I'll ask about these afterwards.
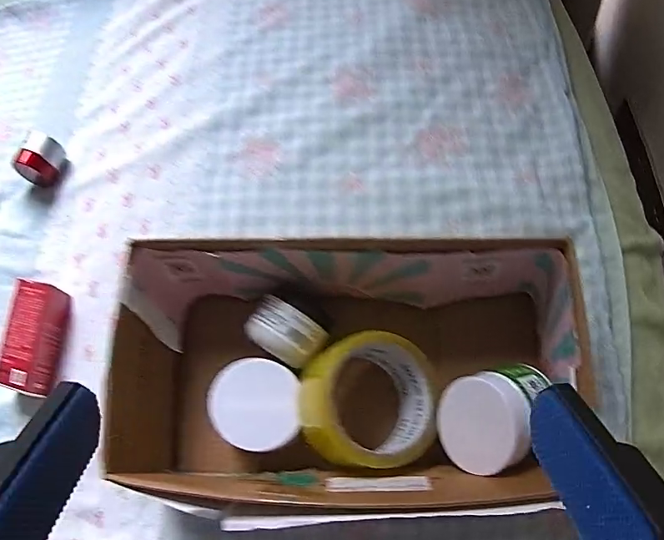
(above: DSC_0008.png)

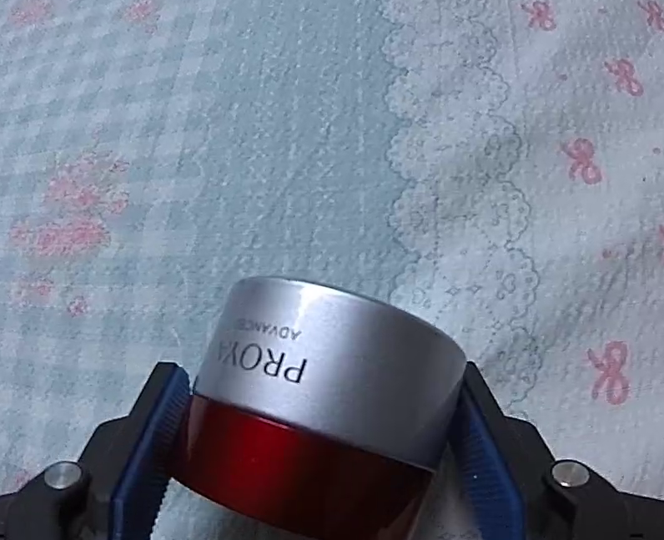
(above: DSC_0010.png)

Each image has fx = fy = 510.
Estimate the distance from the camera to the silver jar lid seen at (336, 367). Estimated at 8.7 cm.
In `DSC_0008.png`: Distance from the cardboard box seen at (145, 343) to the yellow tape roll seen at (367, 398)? My estimate is 16.9 cm.
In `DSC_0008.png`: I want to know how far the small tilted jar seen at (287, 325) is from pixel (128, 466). I'd say 15.5 cm.
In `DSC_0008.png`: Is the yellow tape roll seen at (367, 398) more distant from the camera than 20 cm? Yes.
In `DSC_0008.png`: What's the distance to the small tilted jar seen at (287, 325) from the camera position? Somewhere near 37.6 cm.
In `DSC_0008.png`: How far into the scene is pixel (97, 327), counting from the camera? Around 44.4 cm.
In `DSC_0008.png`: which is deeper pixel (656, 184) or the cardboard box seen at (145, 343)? It would be pixel (656, 184).
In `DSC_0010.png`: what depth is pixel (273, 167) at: It's roughly 15.1 cm from the lens.
